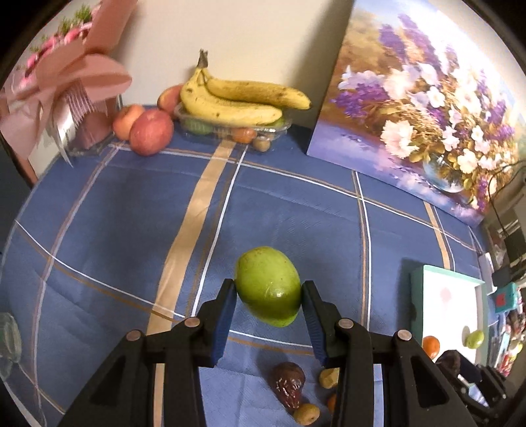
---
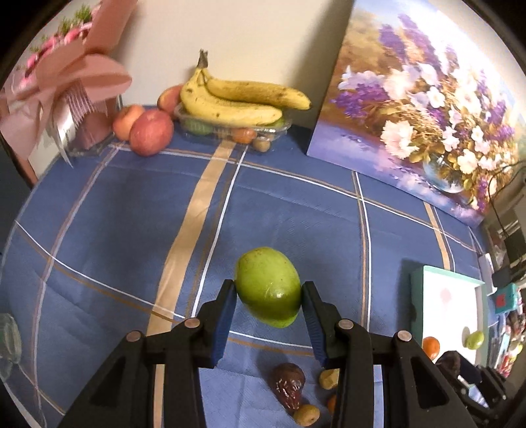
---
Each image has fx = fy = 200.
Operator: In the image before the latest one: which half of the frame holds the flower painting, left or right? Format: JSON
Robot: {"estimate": "right"}
